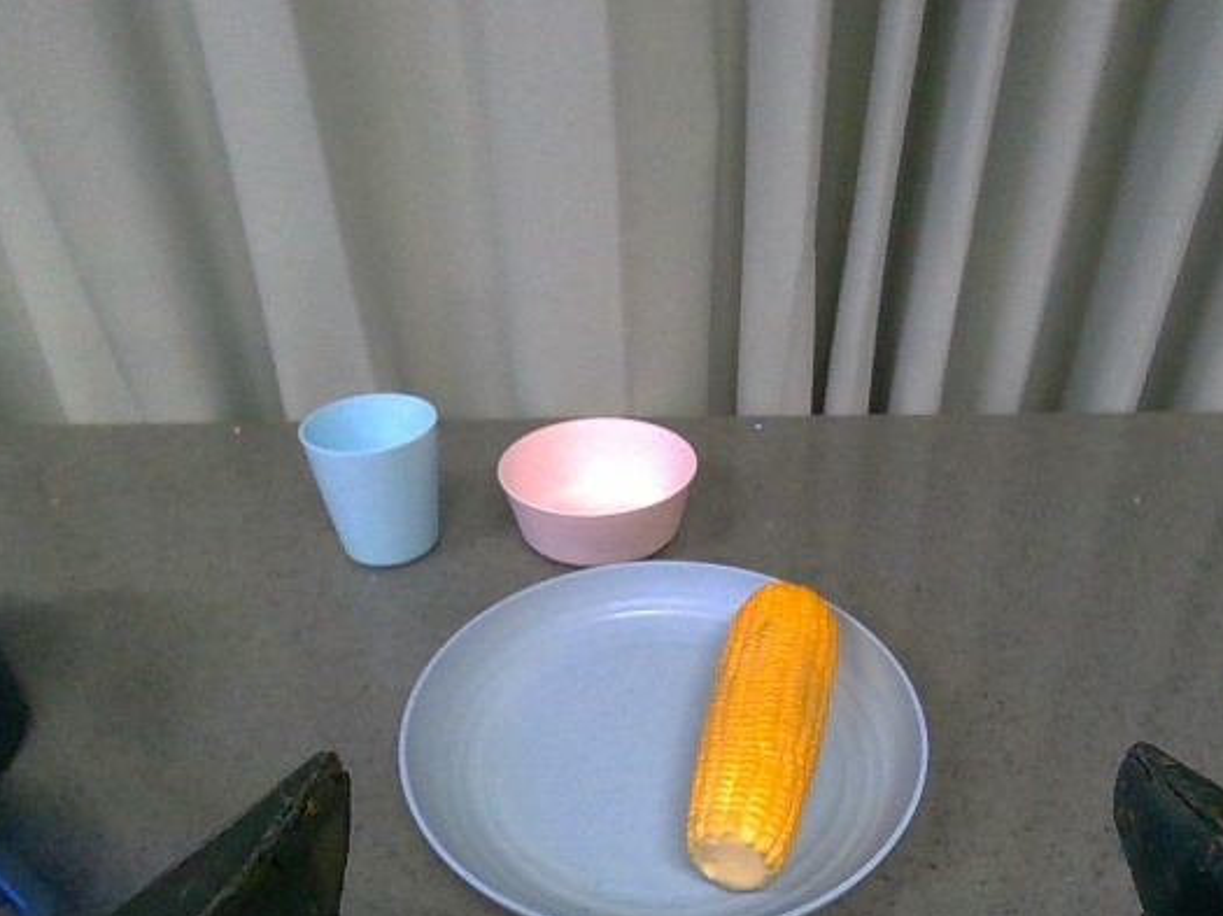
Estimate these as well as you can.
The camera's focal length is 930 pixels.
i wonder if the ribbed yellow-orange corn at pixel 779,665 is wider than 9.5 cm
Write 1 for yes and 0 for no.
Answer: 0
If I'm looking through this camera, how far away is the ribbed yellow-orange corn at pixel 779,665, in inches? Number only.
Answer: 15.6
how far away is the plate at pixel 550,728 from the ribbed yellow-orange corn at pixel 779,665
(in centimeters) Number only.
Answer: 11.1
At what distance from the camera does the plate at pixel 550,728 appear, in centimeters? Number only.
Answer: 42.9
